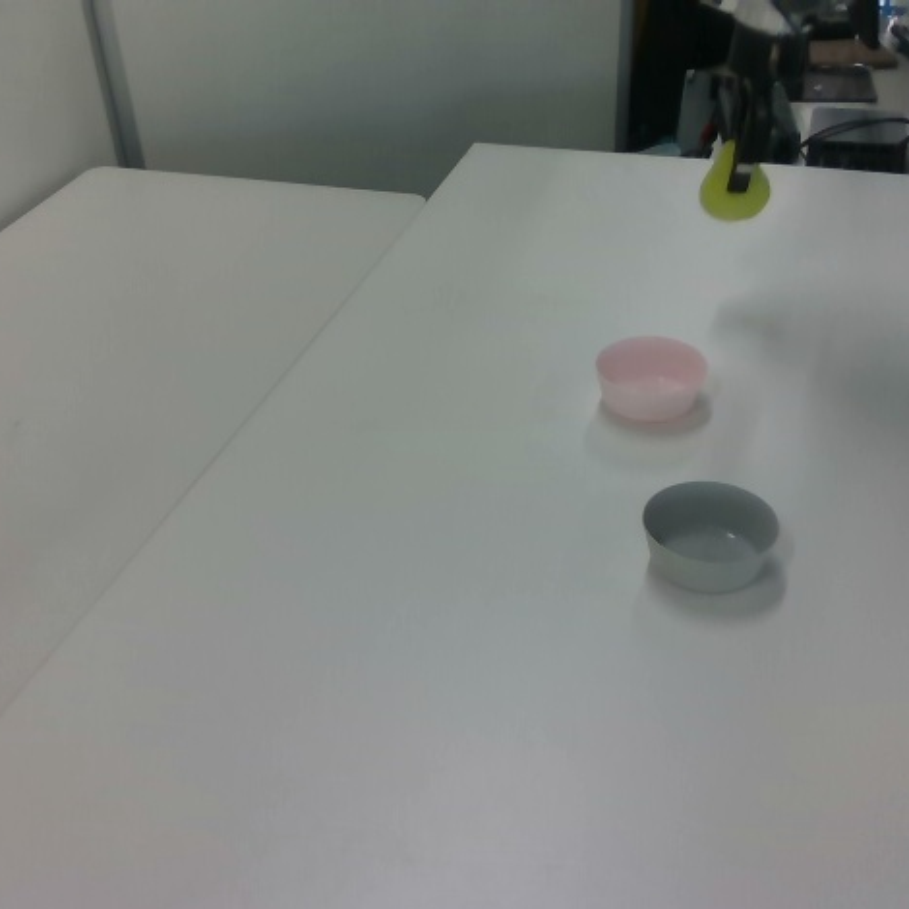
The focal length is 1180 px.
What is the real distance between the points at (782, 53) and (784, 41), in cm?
1.3
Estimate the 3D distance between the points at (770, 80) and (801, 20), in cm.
6.6
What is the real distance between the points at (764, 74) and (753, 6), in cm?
7.1
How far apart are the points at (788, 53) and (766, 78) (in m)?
0.031
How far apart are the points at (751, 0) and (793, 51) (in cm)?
7.1
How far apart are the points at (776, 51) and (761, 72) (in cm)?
2.5
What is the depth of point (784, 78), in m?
1.237
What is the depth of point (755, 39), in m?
1.220
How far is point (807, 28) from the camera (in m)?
1.203
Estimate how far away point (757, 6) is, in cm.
119.2
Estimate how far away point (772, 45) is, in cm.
124.0
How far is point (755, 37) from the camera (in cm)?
122.5
